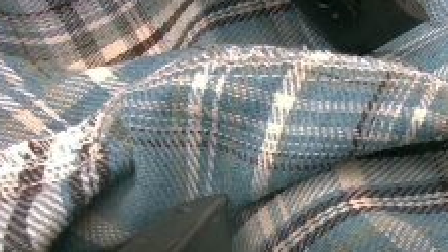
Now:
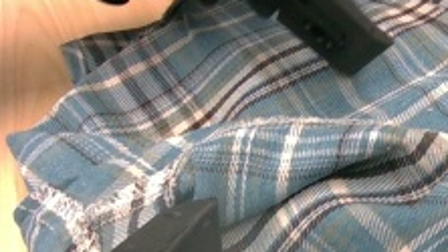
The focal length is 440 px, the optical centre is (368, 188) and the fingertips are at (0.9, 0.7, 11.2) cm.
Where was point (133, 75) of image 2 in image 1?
out of view
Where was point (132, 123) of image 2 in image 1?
[36, 33]
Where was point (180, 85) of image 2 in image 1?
out of view
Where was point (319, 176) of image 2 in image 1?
[322, 167]
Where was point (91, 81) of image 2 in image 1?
out of view
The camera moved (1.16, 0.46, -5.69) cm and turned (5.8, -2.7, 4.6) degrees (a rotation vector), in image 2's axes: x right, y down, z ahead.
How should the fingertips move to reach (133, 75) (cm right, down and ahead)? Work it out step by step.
Match in image 1: out of view, so can't triangulate
Depth by eye ≈ 19.5 cm
Right of the camera = (x - centre x) · depth / focal length = (133 - 368) · 19.5 / 440 = -10.4 cm
Down from the camera = (y - centre y) · depth / focal length = (75 - 188) · 19.5 / 440 = -5.0 cm
From the fingertips = (right, down, depth) - fingertips = (-10.4, -5.0, 19.5) - (0.9, 0.7, 11.2) = (-11.3, -5.7, 8.3) cm
Between the fingers? no
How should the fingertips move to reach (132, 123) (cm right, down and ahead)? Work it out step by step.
Match in image 1: (36, 33)
Lens distortion: small
Without the rotation = (36, 33) rotated by (-5.8, 2.7, -4.6) degrees = (67, 110)
Shift in x = 67 - 132 = -65 px
Pixels from centre = 67 - 368 = -301 px
Depth = (focal length · move right - pixels from centre · move ahead) / shift = (440 · 1.16 - (-301) · (-5.69)) / (-65) = (510.4 - 1712.69) / (-65) = -1202.29 / (-65) = 18.5 cm
Right of the camera = (x - centre x) · depth / focal length = (132 - 368) · 18.5 / 440 = -9.9 cm
Down from the camera = (y - centre y) · depth / focal length = (123 - 188) · 18.5 / 440 = -2.7 cm
From the fingertips = (right, down, depth) - fingertips = (-9.9, -2.7, 18.5) - (0.9, 0.7, 11.2) = (-10.8, -3.4, 7.3) cm
Between the fingers? no
